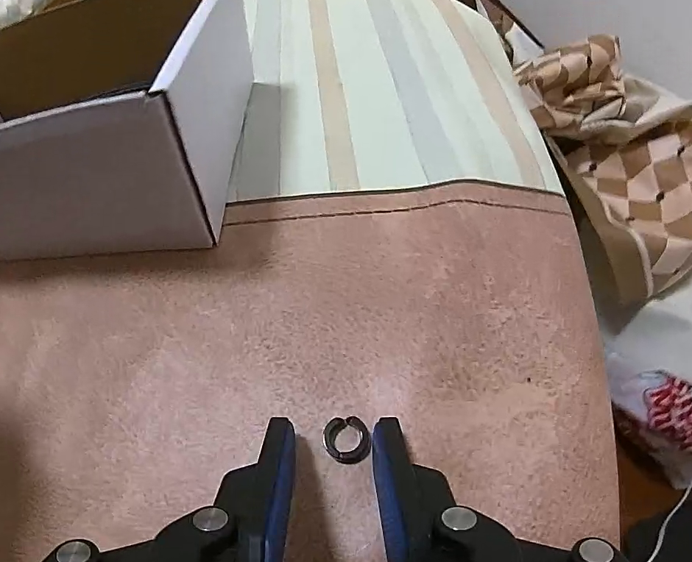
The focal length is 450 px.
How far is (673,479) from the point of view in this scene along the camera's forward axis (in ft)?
1.535

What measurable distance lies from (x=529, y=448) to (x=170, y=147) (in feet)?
0.459

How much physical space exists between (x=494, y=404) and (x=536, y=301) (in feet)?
0.143

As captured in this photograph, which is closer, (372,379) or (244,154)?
(372,379)

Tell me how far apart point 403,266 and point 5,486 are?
16.3 cm

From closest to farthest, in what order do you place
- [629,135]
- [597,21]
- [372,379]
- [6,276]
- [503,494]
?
[503,494] < [372,379] < [6,276] < [629,135] < [597,21]

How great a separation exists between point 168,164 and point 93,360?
7.3cm

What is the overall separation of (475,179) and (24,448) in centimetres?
20.4

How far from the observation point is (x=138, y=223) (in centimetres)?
15.0

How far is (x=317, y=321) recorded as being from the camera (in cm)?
14.8

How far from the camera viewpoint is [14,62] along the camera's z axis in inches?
7.45

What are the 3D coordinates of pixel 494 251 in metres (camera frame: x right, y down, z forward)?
(0.056, -0.012, 0.165)

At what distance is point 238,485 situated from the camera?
0.080 metres

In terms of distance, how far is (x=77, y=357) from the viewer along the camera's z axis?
0.457 feet

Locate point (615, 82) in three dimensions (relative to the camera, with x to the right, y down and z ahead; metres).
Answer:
(0.392, -0.297, 0.534)

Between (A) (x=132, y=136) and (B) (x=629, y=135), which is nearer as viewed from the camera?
(A) (x=132, y=136)

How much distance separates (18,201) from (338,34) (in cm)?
20.8

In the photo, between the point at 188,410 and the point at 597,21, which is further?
the point at 597,21

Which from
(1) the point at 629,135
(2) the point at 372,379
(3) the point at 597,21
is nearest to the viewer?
(2) the point at 372,379

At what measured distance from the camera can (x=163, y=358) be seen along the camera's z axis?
140 millimetres

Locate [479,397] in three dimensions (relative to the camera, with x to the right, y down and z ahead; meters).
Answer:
(0.042, 0.036, 0.133)

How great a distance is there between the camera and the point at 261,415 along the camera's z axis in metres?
0.130

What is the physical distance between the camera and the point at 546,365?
5.48 inches
